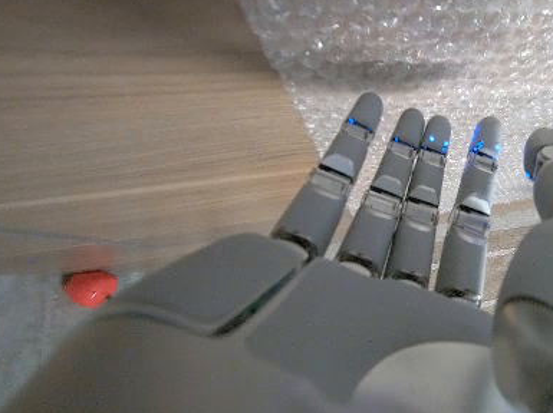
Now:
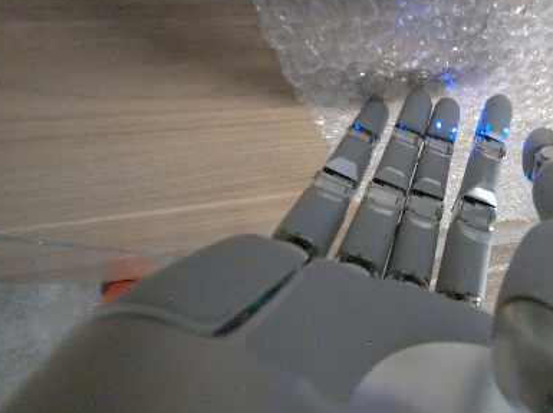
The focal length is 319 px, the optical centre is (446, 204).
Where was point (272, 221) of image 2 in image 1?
[246, 205]
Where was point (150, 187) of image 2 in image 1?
[105, 163]
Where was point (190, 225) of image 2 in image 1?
[156, 209]
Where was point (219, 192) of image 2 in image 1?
[185, 171]
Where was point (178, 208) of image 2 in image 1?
[141, 189]
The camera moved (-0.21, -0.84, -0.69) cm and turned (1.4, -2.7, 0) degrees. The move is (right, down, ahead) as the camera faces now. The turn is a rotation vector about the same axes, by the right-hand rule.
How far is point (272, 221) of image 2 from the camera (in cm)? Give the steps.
In image 1: (246, 205)
Lens distortion: small
Without the rotation = (246, 205) rotated by (-1.4, 2.7, 0) degrees = (266, 213)
Shift in y = 213 - 221 = -8 px, too small to triangulate
Depth by eye ~ 36.1 cm
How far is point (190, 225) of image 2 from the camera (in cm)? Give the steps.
In image 1: (156, 209)
Lens distortion: small
Without the rotation = (156, 209) rotated by (-1.4, 2.7, 0) degrees = (182, 216)
Shift in y = 216 - 225 = -9 px, too small to triangulate
Depth by eye ~ 32.4 cm
